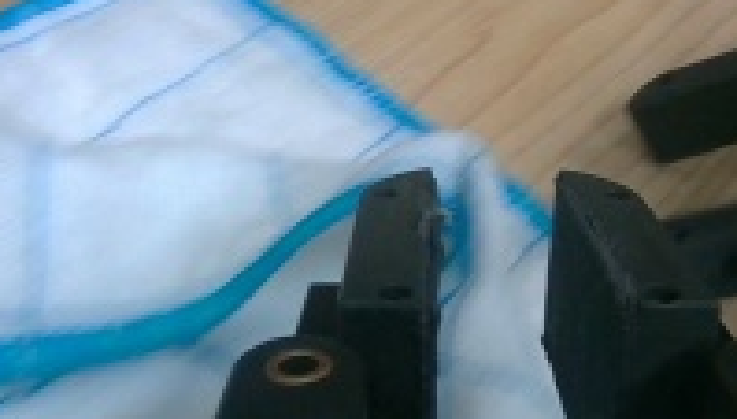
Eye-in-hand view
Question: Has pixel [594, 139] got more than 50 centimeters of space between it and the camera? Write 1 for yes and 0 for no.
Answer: 0

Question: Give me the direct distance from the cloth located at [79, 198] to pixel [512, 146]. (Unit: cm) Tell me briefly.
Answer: Straight-line distance, the cloth located at [79, 198] to pixel [512, 146]: 10.6 centimeters.

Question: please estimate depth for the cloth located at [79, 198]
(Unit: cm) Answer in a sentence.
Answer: The distance from the camera to the cloth located at [79, 198] is 17.8 centimeters.

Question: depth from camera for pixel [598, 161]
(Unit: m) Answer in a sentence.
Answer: In camera coordinates, pixel [598, 161] has a depth of 0.211 meters.

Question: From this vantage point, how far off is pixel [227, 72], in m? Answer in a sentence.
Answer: Pixel [227, 72] sits 0.209 meters from the camera.

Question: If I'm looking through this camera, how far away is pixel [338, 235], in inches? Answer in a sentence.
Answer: From the viewpoint of this photo, pixel [338, 235] is 7.2 inches away.

